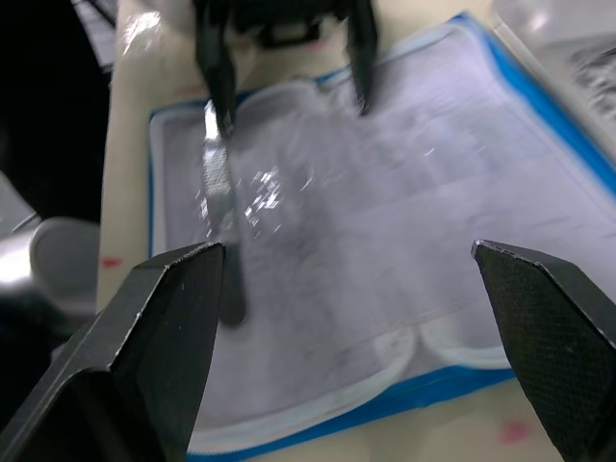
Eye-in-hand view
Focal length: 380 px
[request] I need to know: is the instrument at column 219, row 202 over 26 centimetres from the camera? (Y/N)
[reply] N
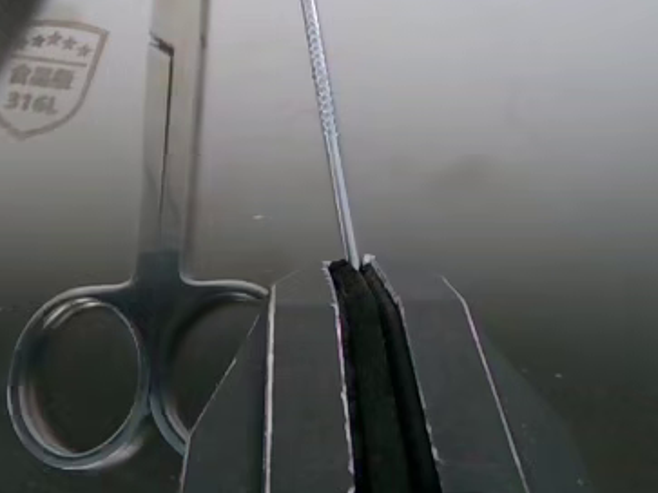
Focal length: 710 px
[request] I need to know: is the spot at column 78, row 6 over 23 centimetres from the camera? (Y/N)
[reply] N
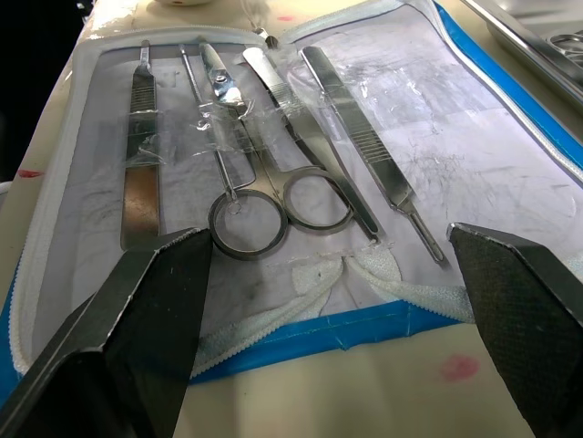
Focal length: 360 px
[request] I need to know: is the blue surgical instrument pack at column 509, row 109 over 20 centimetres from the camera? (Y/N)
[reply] N
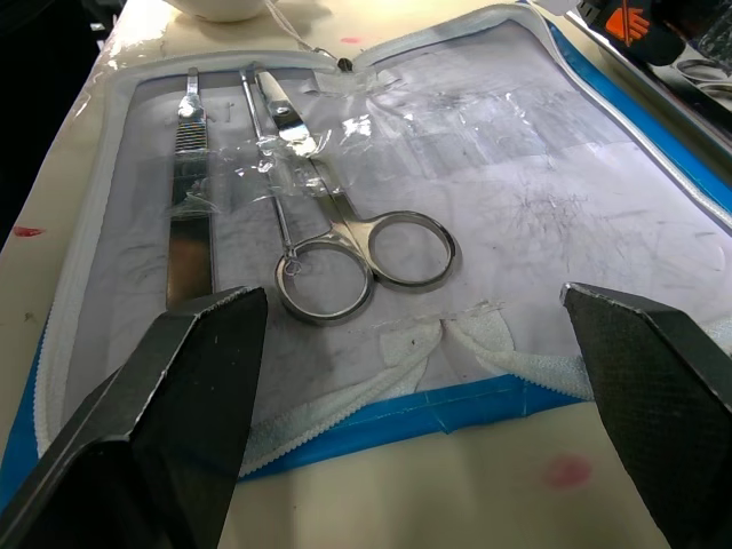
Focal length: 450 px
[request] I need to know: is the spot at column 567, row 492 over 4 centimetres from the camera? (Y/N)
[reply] Y
